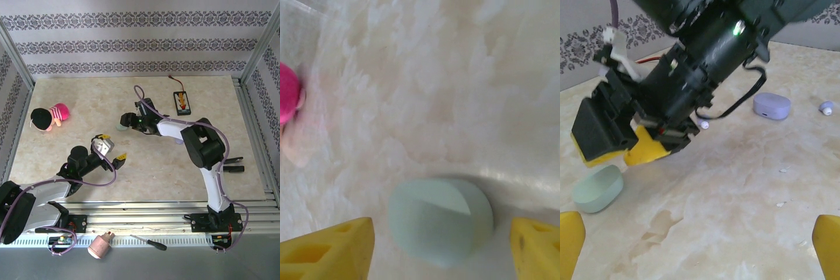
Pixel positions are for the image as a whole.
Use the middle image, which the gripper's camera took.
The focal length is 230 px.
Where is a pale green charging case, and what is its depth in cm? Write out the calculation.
Position in the image: (440, 220)
Endpoints: (440, 178), (440, 265)
Size in pixels = 265 − 178 = 87 px
True size ≈ 4.0 cm
Depth = focal length × true size ÷ size in pixels = 230 × 4.0 ÷ 87 = 10.6 cm
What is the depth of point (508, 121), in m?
0.115
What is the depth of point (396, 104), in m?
0.176
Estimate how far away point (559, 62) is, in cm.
10.2
